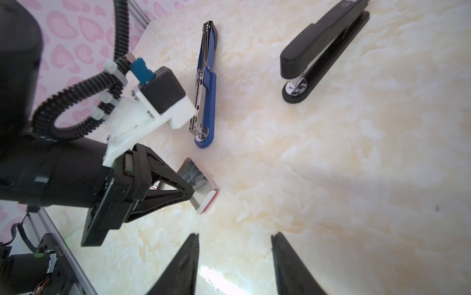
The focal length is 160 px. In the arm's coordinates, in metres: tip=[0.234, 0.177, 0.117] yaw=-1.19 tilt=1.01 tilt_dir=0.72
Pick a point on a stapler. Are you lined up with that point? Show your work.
Stapler: at (313, 51)
Where the gripper would land, going straight down: (279, 238)
Offset right in the picture ~ 0.075 m
Offset up in the picture ~ 0.180 m
Picture right, in the arm's axes = (cos(yaw), sin(yaw)) = (cos(-1.19), sin(-1.19)) = (0.372, -0.928)
Picture up, in the arm's axes = (-sin(yaw), cos(yaw)) = (0.928, 0.372)
Move = offset right * picture right + offset up * picture up = 0.075 * (0.372, -0.928) + 0.180 * (0.928, 0.372) = (0.195, -0.003) m
Target = tip + move = (0.234, 0.177) + (0.195, -0.003) = (0.429, 0.174) m
Length of the move = sqrt(0.195**2 + (-0.003)**2) = 0.195 m
Lined up (within 0.02 m)? 0.195 >= 0.02, so no
